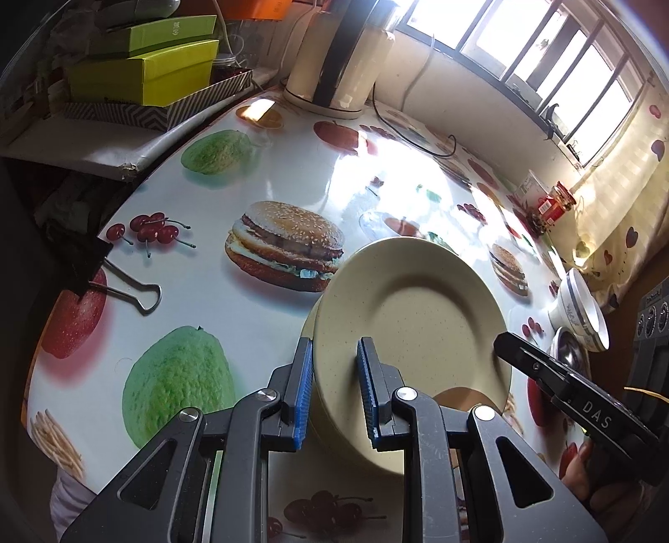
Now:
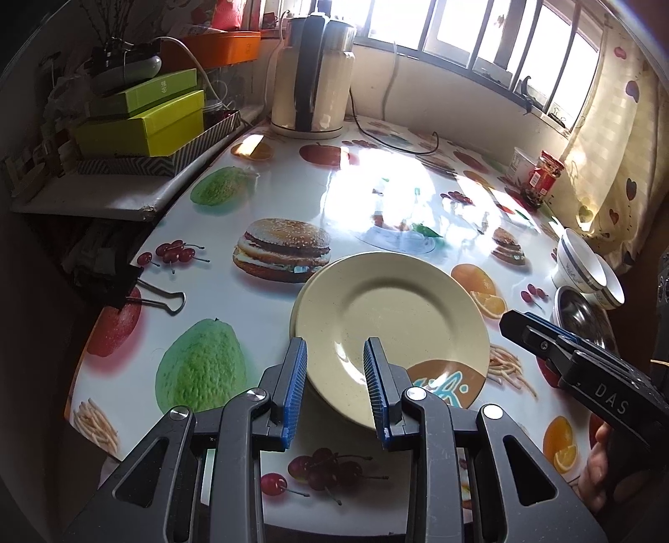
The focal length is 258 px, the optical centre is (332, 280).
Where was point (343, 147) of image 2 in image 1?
[361, 132]
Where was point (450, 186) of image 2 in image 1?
[465, 198]
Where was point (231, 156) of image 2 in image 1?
[236, 118]
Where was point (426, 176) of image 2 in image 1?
[444, 182]
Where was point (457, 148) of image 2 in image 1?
[470, 157]
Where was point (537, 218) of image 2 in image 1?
[539, 246]
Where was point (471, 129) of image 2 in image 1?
[488, 141]
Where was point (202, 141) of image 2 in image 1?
[205, 97]
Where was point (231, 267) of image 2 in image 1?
[222, 260]
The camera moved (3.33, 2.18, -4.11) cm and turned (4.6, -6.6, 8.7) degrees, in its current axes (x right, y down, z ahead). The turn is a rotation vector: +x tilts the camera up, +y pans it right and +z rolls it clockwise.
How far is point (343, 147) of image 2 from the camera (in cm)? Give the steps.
Same point in image 1: (361, 132)
Lens distortion: too large to triangulate
Depth ≈ 40.5 cm
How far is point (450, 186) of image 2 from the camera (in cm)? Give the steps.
Same point in image 1: (465, 198)
Lens distortion: too large to triangulate
Depth ≈ 38.5 cm
